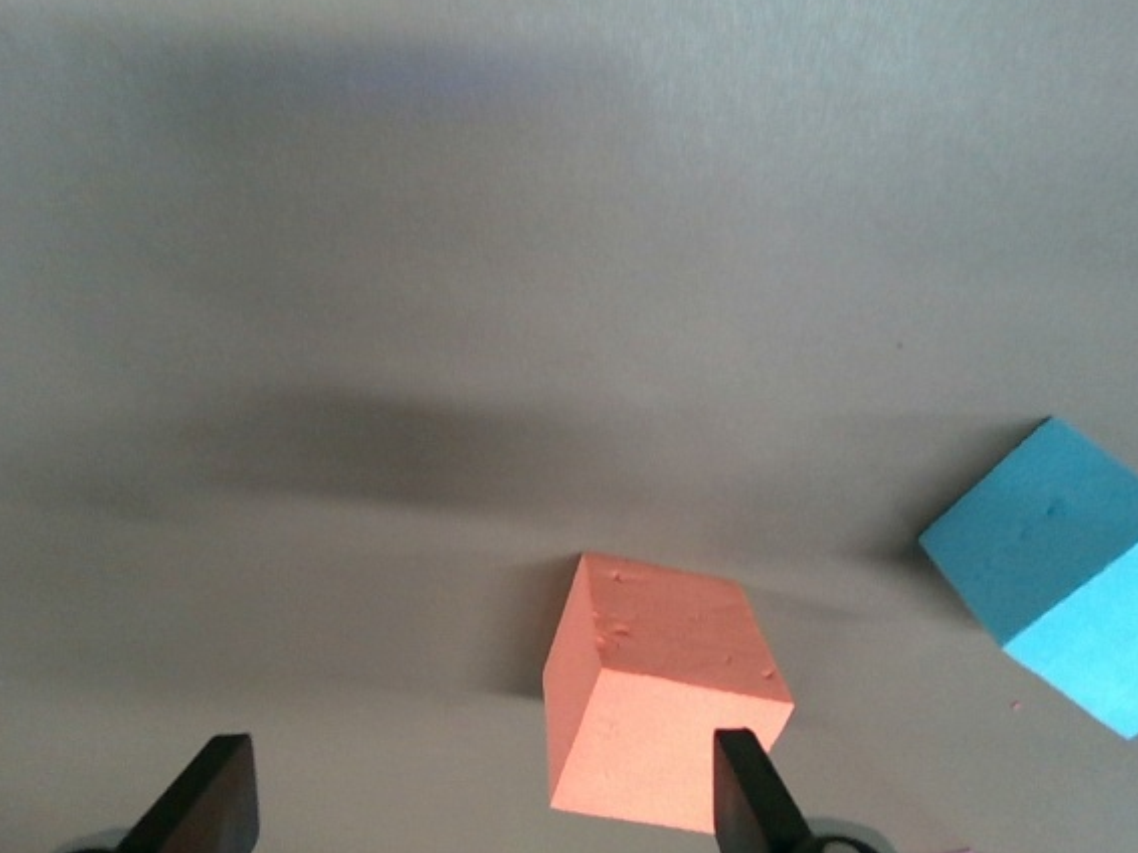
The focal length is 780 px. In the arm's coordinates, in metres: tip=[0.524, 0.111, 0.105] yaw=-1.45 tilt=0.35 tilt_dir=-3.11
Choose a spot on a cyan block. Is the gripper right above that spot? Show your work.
Cyan block: at (1064, 572)
Where the gripper would land: (510, 485)
Offset right in the image ≈ 0.159 m
Offset up in the image ≈ -0.002 m
Image right, in the arm's axes = (cos(yaw), sin(yaw)) = (cos(-1.45), sin(-1.45)) = (0.121, -0.993)
Image up, in the arm's axes = (-sin(yaw), cos(yaw)) = (0.993, 0.121)
Move = offset right × image right + offset up × image up = 0.159 × (0.121, -0.993) + (-0.002) × (0.993, 0.121) = (0.017, -0.158) m
Goal = tip + move = (0.524, 0.111) + (0.017, -0.158) = (0.541, -0.047) m
Length of the move = √(0.017² + (-0.158)²) = 0.159 m
Lined up (within 0.02 m)? 0.159 ≥ 0.02, so no
